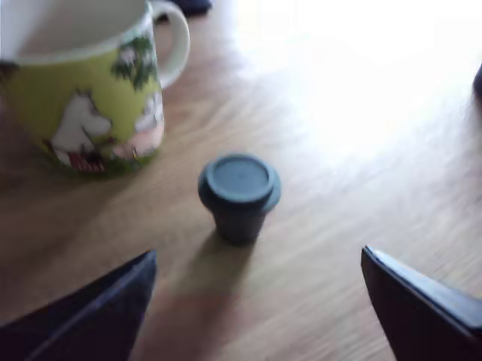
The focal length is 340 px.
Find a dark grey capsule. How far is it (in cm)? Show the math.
Position in the image: (239, 195)
Opposite edges: (199, 174), (266, 214)
Size in the image = sqrt((266 - 199)^2 + (214 - 174)^2) = 78 px
Physical size ≈ 3.4 cm
Distance from the camera = focal length * physical size / size in the image = 340 * 3.4 / 78 = 14.8 cm
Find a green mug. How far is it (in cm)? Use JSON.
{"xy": [83, 98], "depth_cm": 15.1}
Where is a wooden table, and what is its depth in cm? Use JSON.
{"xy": [361, 150], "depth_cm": 21.8}
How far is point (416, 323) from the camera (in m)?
0.096
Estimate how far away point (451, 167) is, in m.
0.209
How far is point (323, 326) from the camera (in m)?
0.147
